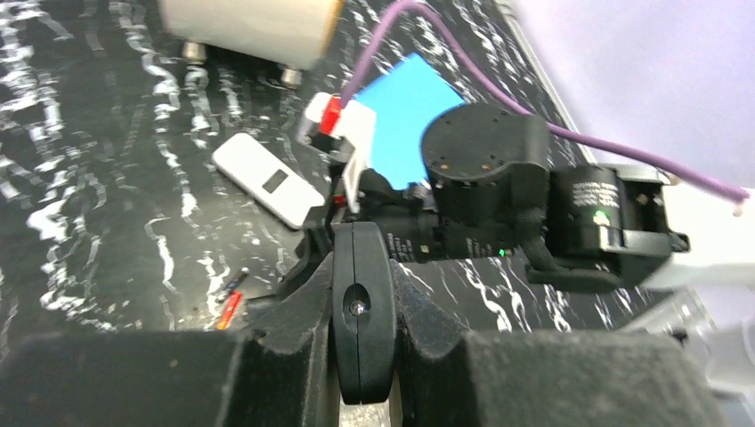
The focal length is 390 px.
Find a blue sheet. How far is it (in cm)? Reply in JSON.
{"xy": [409, 95], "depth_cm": 61.7}
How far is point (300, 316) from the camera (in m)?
0.089
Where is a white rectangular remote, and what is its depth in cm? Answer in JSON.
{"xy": [279, 189], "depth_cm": 45.8}
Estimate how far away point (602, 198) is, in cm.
23.8
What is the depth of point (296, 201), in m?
0.461
